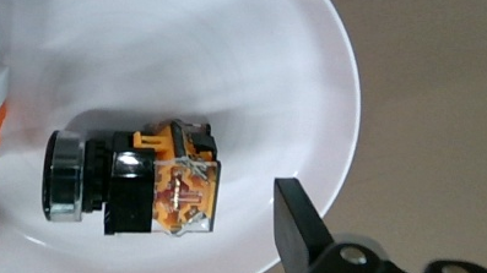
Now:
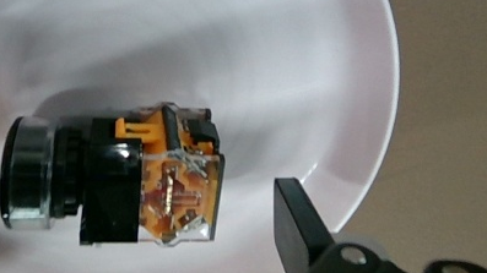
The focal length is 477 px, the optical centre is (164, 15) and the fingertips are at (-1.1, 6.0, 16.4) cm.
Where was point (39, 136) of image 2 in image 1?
[73, 146]
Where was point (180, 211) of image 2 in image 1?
[186, 207]
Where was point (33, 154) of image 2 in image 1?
[68, 161]
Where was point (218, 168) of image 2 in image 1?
[216, 172]
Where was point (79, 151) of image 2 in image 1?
[104, 158]
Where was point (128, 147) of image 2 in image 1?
[142, 155]
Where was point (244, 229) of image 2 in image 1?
[240, 223]
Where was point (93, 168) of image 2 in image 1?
[116, 171]
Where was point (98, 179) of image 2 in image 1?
[120, 180]
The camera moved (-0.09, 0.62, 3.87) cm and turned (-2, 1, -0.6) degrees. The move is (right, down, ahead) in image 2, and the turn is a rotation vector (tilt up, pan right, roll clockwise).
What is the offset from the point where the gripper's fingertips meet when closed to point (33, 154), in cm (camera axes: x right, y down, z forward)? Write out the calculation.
Match in image 1: (68, 161)
Lens distortion: small
Without the rotation = (68, 161) rotated by (2, -1, 0.6) degrees = (59, 142)
Disparity in x = 59 - 33 = 26 px
Pixels from centre = 59 - 164 = -105 px
Depth = (focal length * move right - pixels from centre * move ahead) / disparity = (477 * (-0.09) - (-105) * 3.87) / 26 = (-42.93 - (-406.35)) / 26 = 363.42 / 26 = 14.0 cm
Right of the camera = (x - centre x) * depth / focal length = (33 - 164) * 14.0 / 477 = -3.8 cm
Down from the camera = (y - centre y) * depth / focal length = (154 - 15) * 14.0 / 477 = 4.1 cm
Offset = (right, down, depth) - fingertips = (-3.8, 4.1, 14.0) - (-1.1, 6.0, 16.4) = (-2.7, -1.9, -2.4) cm
Between the fingers? no
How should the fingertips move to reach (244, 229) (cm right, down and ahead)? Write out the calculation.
Match in image 1: (240, 223)
Lens distortion: small
Without the rotation = (240, 223) rotated by (2, -1, 0.6) degrees = (228, 204)
Disparity in y = 204 - 229 = -25 px
Pixels from centre = 204 - 15 = 189 px
Depth = (focal length * move down - pixels from centre * move ahead) / disparity = (477 * 0.62 - 189 * 3.87) / (-25) = (295.74 - 731.43) / (-25) = -435.69 / (-25) = 17.4 cm
Right of the camera = (x - centre x) * depth / focal length = (244 - 164) * 17.4 / 477 = 2.9 cm
Down from the camera = (y - centre y) * depth / focal length = (229 - 15) * 17.4 / 477 = 7.8 cm
Offset = (right, down, depth) - fingertips = (2.9, 7.8, 17.4) - (-1.1, 6.0, 16.4) = (4.0, 1.8, 1.0) cm
Between the fingers? no
